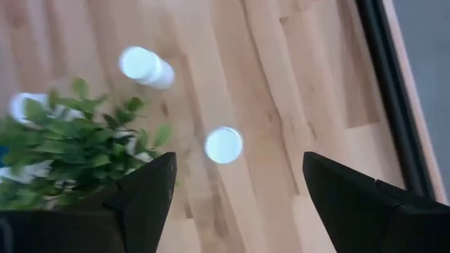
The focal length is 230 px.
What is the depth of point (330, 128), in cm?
29.4
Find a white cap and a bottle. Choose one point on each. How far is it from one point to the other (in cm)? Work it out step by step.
White cap: at (223, 143), depth ≈ 24.0 cm
Bottle: at (143, 66), depth ≈ 24.9 cm
Difference in the image plane ≈ 12.1 cm
Depth difference = 24.9 - 24.0 = 0.9 cm
Straight-line distance = √(difference in the image plane² + depth difference²) = √(12.1² + 0.9²) = 12.1 cm
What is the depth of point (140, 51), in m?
0.250
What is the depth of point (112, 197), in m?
0.063
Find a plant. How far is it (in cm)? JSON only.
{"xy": [86, 147], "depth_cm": 20.7}
